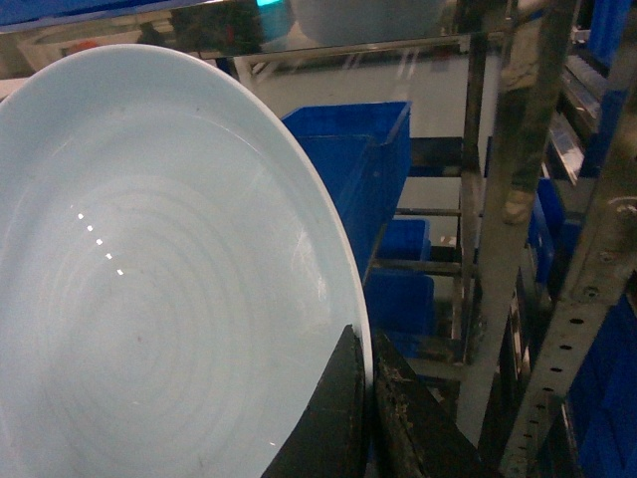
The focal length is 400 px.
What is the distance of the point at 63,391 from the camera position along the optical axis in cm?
14.2

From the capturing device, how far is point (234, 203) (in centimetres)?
11.7

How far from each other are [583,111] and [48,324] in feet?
2.29

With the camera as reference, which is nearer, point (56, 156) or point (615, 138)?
point (56, 156)

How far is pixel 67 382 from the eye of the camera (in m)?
0.14

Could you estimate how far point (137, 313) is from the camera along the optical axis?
13.3 cm

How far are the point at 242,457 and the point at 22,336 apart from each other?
0.10 m

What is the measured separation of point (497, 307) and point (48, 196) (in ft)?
1.26

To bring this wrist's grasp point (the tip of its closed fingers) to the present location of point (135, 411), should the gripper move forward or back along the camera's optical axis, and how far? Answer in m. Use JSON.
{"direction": "forward", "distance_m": 0.030}

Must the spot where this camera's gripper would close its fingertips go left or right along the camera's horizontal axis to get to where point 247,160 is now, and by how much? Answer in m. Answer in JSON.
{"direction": "left", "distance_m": 0.031}

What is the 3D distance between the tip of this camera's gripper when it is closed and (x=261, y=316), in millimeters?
32

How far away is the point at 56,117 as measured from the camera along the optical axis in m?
0.13

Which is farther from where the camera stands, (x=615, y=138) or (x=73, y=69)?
(x=615, y=138)

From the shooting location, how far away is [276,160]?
102 mm

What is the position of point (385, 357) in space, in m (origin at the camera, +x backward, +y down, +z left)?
(-0.083, 0.023, -0.013)

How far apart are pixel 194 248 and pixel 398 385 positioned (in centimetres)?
7.7

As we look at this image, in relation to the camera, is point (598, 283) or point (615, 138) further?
point (598, 283)

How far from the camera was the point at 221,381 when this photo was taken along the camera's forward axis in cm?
12.1

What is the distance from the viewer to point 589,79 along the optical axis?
75.6 centimetres

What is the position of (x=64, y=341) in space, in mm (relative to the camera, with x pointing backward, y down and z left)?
(-144, 34, 95)

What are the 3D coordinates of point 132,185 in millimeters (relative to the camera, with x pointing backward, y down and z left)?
(-135, -21, 66)

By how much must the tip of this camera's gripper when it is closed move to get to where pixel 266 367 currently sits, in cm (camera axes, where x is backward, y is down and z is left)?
(-1.5, 1.2, 2.6)

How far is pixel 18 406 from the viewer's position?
0.14 m

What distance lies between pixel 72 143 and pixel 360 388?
0.424ft

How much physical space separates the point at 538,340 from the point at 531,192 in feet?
0.76

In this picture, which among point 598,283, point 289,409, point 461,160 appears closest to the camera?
point 289,409

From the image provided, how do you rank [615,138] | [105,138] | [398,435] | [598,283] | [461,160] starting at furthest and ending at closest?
[461,160] > [598,283] > [615,138] > [105,138] > [398,435]
